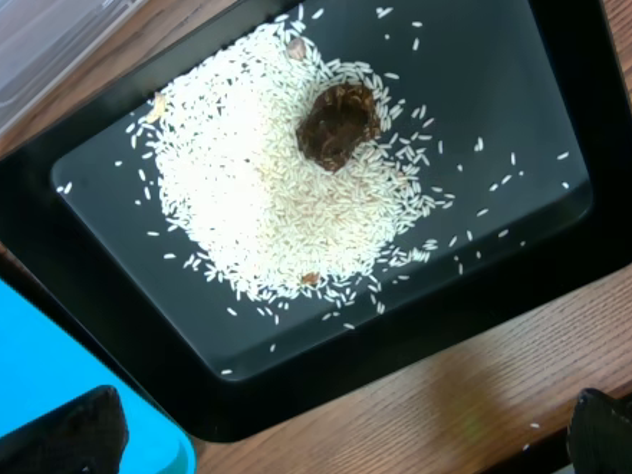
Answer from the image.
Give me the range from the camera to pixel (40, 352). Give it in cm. 29.6 centimeters
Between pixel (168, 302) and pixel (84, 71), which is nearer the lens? Pixel (84, 71)
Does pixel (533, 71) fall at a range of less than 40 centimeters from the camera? Yes
